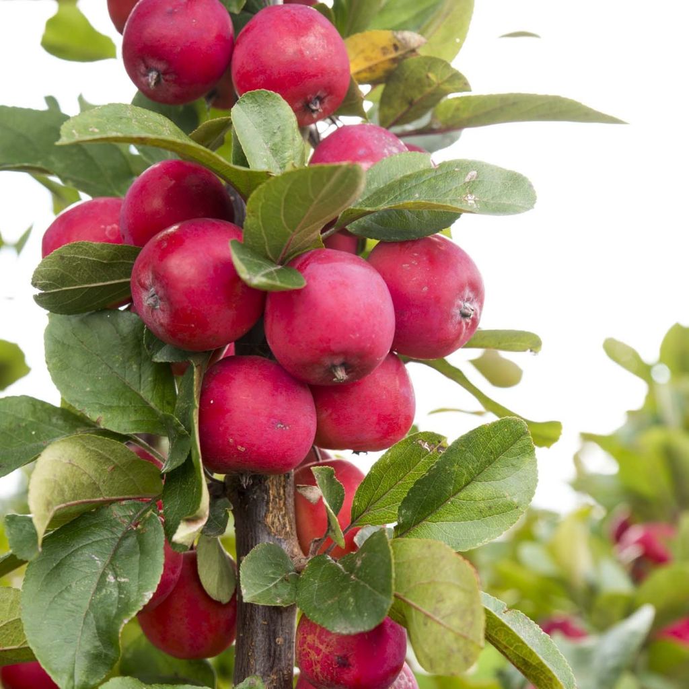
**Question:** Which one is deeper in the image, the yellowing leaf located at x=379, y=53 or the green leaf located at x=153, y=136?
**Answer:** That would be the yellowing leaf.

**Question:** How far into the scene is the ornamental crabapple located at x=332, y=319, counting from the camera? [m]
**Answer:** 0.401 m or so.

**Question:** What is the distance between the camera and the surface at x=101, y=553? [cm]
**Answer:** The camera is 41.4 cm from the surface at x=101, y=553.

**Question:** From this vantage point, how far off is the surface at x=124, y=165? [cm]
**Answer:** It's 55.1 cm away.

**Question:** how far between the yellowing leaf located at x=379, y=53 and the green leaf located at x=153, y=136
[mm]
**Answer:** Estimated: 170 mm.

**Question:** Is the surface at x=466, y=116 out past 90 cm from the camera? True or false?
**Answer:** False

